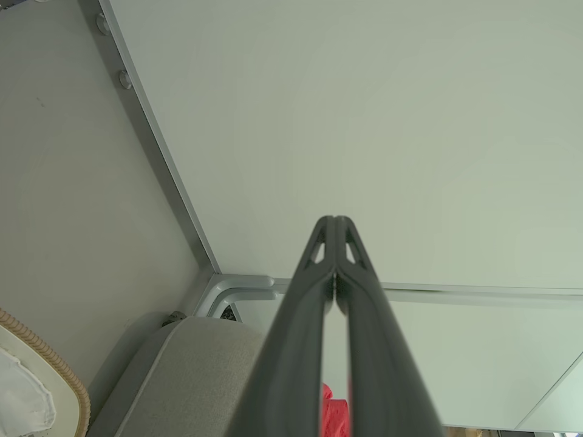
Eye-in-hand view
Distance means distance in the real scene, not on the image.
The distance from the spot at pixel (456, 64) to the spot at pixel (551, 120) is 184 mm.
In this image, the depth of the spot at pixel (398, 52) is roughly 430 mm.
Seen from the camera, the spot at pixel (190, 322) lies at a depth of 663 mm.
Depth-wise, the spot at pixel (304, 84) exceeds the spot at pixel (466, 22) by 121 mm.
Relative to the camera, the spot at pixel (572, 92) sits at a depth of 387 mm.
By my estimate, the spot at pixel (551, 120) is 420 mm from the camera.
